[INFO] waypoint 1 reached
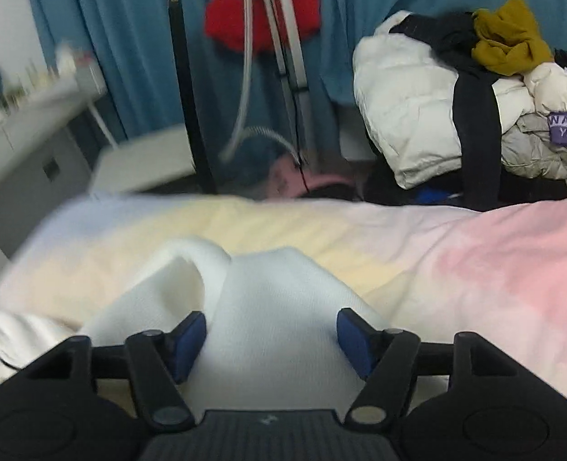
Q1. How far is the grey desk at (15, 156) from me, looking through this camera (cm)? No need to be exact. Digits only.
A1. 97

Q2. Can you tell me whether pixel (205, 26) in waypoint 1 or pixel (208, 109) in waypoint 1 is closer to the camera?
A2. pixel (205, 26) in waypoint 1

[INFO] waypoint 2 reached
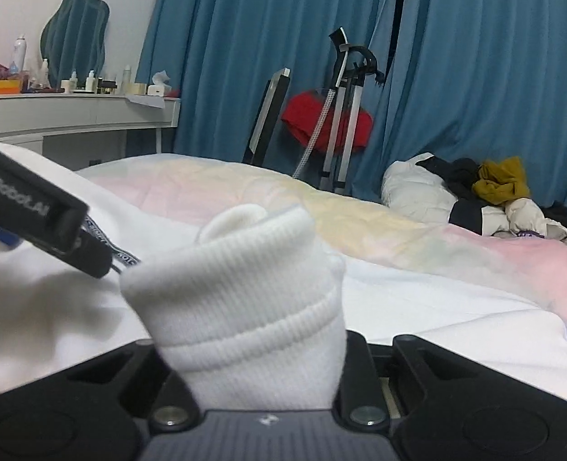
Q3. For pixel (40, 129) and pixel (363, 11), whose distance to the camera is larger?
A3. pixel (363, 11)

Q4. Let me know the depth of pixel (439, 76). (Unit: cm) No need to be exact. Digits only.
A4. 136

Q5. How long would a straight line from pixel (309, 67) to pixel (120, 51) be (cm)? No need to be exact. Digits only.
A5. 110

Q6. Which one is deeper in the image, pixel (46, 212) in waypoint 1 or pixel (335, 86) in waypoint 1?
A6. pixel (46, 212) in waypoint 1

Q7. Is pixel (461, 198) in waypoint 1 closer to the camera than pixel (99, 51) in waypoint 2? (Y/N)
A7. Y

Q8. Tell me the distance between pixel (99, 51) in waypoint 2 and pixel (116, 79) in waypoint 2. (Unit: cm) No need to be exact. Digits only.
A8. 21

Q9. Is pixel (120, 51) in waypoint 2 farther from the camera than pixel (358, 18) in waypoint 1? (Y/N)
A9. Y

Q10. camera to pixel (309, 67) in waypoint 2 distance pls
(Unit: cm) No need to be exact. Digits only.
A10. 157

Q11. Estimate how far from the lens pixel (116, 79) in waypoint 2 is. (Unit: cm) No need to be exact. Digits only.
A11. 164

